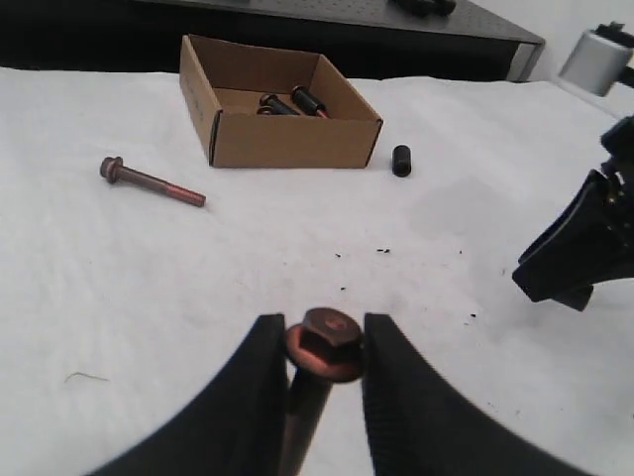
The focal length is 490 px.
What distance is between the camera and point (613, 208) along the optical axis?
26.2cm

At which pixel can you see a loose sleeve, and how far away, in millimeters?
(401, 161), 459 millimeters

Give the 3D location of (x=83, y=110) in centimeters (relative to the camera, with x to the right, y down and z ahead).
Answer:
(-20.0, -9.1, 42.1)

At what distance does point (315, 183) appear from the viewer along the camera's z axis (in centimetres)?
41.9

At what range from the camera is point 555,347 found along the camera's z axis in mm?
328

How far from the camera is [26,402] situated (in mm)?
220

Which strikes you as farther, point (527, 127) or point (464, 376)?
point (527, 127)

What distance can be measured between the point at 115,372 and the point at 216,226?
127mm

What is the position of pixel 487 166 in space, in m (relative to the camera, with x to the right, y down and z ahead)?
(0.184, -0.055, 0.530)

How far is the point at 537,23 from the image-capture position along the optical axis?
0.89 m

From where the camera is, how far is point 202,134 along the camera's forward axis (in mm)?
412

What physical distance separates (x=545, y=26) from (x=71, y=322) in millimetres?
903

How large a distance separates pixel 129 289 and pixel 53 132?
0.582ft

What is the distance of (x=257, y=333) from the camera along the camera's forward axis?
10.4 centimetres

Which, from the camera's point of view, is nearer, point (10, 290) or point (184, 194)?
point (10, 290)

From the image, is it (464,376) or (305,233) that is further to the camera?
(305,233)

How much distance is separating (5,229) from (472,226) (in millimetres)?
345

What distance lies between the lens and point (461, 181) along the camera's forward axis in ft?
1.59
